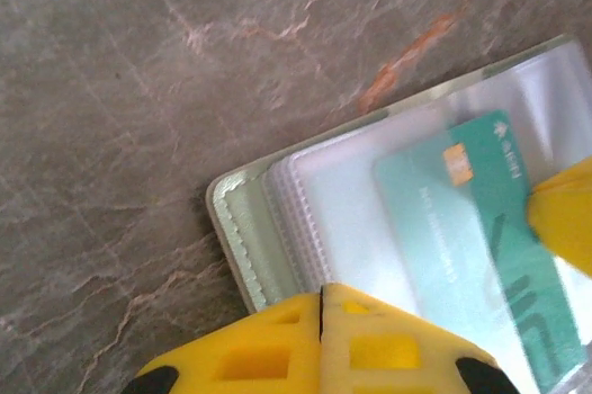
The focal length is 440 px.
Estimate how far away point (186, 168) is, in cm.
10.2
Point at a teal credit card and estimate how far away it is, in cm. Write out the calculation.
Position in the image: (455, 189)
Edge pixels: (437, 134), (512, 361)
Span in pixels = sqrt((512 - 437)^2 + (361 - 134)^2) = 239 px
True span: about 6.9 cm
Depth = focal length * true span / span in pixels = 440 * 6.9 / 239 = 12.7 cm
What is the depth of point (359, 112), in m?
0.128
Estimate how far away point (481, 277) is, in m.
0.125
